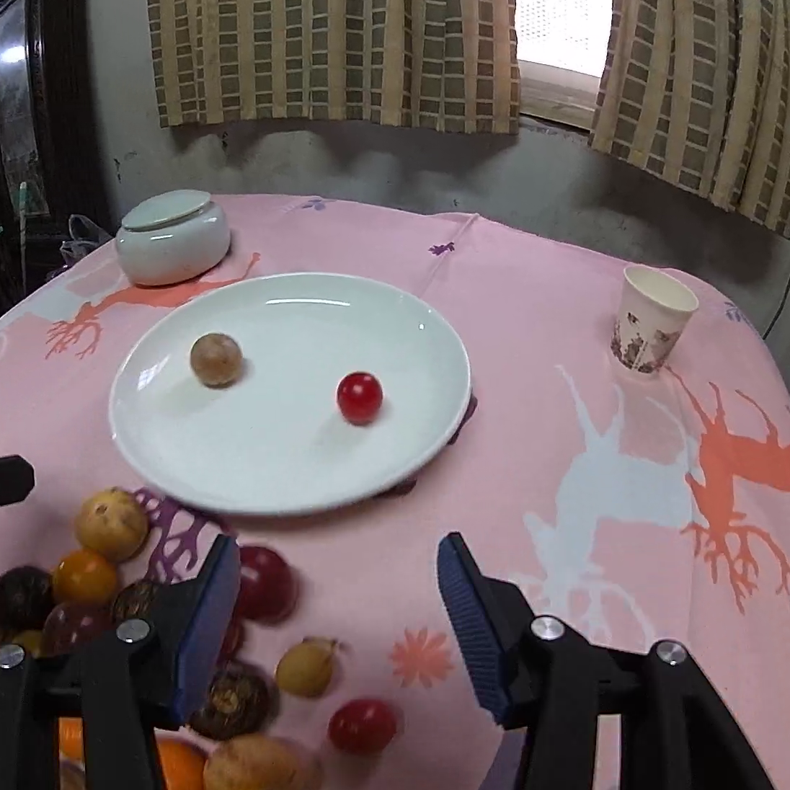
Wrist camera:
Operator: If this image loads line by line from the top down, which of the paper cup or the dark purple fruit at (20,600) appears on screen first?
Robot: The paper cup
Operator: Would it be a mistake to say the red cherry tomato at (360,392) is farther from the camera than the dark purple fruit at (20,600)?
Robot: No
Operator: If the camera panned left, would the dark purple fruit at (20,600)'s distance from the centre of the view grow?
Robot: No
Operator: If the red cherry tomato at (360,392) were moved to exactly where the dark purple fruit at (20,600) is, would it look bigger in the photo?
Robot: Yes
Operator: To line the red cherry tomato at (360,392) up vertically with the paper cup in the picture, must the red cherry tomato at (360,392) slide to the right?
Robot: Yes
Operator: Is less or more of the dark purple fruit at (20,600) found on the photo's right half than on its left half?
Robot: Less
